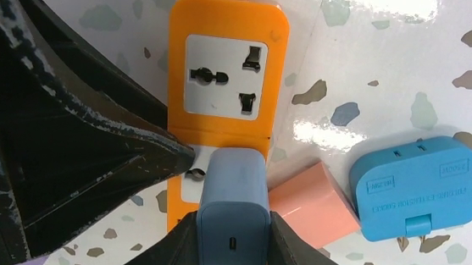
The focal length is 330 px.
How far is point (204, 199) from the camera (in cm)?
12.5
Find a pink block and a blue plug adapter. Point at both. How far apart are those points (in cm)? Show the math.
Pink block: at (311, 201), depth ~ 17.8 cm
Blue plug adapter: at (414, 189), depth ~ 18.2 cm
Difference in the image plane ~ 5.8 cm
Depth difference = 18.2 - 17.8 = 0.4 cm
Straight-line distance = sqrt(difference in the image plane**2 + depth difference**2) = sqrt(5.8**2 + 0.4**2) = 5.8 cm
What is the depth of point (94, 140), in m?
0.10
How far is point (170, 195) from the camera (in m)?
0.17
